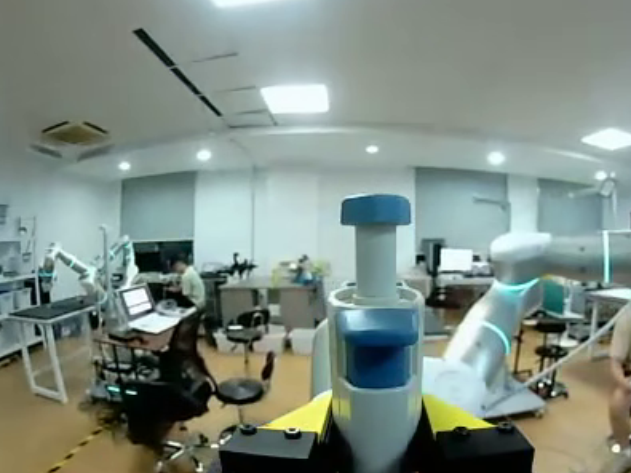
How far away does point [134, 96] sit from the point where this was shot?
approx. 2.64 meters

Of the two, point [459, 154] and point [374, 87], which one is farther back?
point [459, 154]

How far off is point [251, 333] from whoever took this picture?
approx. 2.68 meters

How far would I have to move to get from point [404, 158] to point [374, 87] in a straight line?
approx. 2.31 meters

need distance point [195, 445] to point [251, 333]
approx. 1.09 meters

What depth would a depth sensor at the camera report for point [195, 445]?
approx. 1.74 meters

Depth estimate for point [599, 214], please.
approx. 5.07 meters

